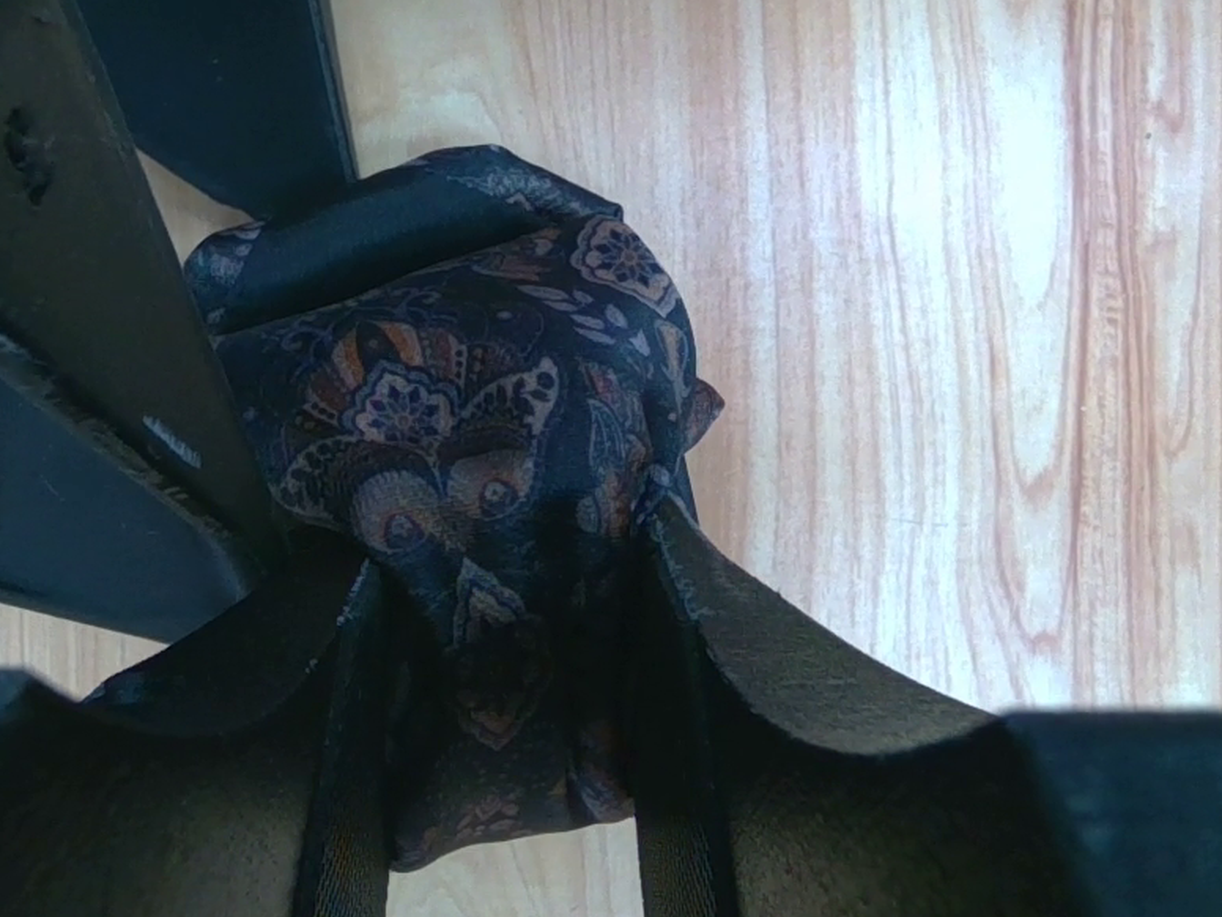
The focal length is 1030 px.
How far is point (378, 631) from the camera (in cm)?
10.8
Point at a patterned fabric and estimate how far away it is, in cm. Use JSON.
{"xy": [482, 408], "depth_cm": 11.5}
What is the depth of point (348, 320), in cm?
12.2
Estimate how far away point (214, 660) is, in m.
0.080
